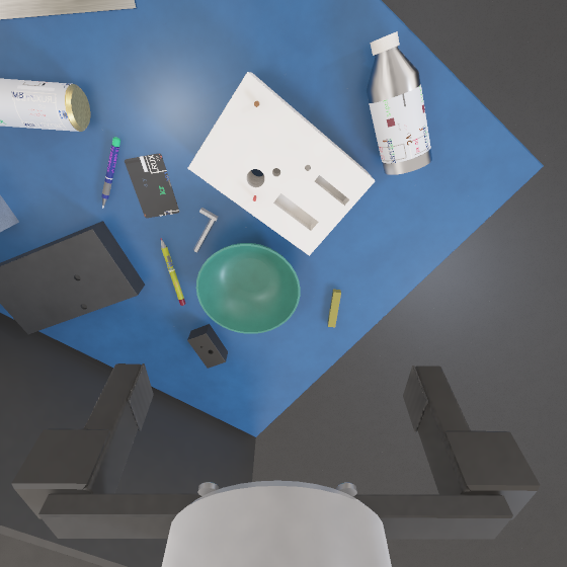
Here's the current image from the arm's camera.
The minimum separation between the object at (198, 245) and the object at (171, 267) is 4 cm.
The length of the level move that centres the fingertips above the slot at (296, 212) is 5 cm.
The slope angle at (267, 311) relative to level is 54 degrees.
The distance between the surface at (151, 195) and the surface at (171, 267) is 11 cm.
